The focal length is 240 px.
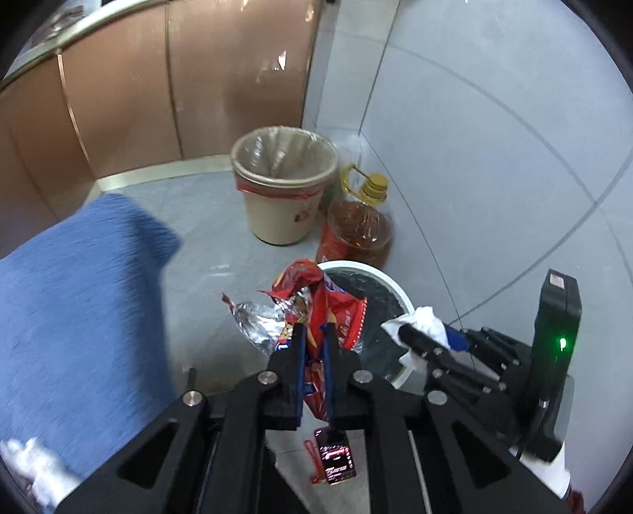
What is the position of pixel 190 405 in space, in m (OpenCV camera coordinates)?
(-0.038, 0.043, 0.058)

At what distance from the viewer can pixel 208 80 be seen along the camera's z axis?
0.545 metres

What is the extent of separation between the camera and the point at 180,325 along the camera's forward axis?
572mm

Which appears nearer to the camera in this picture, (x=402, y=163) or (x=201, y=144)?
(x=402, y=163)

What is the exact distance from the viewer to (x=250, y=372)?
543mm

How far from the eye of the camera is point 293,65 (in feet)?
1.870

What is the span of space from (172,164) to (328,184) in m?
0.666

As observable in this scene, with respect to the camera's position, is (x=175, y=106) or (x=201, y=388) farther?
(x=175, y=106)

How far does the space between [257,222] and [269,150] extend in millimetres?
210

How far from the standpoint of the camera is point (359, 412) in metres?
0.065

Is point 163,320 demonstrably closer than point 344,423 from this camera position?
No

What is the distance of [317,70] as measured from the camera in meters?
0.530

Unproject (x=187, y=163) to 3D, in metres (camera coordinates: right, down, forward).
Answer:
(-0.498, -0.406, 0.802)

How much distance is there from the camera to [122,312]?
0.135 meters

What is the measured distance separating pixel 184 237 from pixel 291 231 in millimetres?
361

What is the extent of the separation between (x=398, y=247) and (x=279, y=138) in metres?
0.451

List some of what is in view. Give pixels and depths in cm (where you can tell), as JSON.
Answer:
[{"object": "red snack wrapper", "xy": [317, 301]}, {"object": "oil bottle", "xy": [358, 233], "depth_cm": 51.7}, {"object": "blue-covered table", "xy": [75, 301]}, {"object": "clear liner", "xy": [283, 190]}, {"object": "black liner", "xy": [380, 304], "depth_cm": 44.9}]

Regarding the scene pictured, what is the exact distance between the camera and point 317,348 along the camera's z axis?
11.3cm
